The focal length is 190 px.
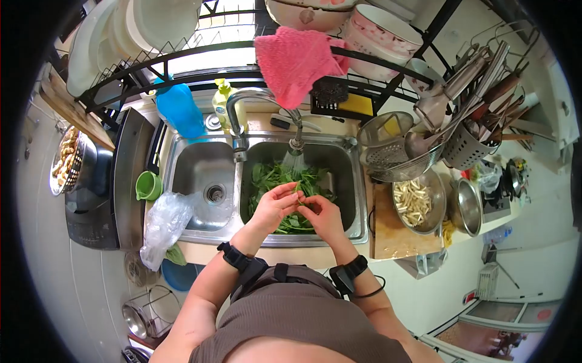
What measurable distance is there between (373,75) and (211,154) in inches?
27.56

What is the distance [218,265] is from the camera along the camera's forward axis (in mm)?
328

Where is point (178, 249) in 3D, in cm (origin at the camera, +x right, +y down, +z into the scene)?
(-42.6, 22.1, 51.1)

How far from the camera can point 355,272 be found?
1.187 ft

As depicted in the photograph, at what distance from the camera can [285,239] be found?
57.0 centimetres

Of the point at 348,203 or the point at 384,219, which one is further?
the point at 348,203

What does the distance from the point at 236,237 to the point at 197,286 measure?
14.2 centimetres

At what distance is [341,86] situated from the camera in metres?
0.49

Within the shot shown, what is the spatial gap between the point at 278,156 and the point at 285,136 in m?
0.16

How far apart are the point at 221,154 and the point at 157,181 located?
0.30 meters

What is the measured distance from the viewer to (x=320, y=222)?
409 millimetres

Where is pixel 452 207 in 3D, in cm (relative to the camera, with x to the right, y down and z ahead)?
(71.9, 10.6, 67.7)

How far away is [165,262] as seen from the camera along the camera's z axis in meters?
0.97

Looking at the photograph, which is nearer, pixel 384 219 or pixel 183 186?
pixel 384 219

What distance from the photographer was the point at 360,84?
50.4cm

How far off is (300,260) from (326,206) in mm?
219

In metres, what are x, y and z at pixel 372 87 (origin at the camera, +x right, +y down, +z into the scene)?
(0.225, -0.317, 0.511)

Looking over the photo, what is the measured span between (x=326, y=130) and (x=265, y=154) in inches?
11.32

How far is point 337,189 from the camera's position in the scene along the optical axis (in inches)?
31.70

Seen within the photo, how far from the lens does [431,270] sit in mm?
730
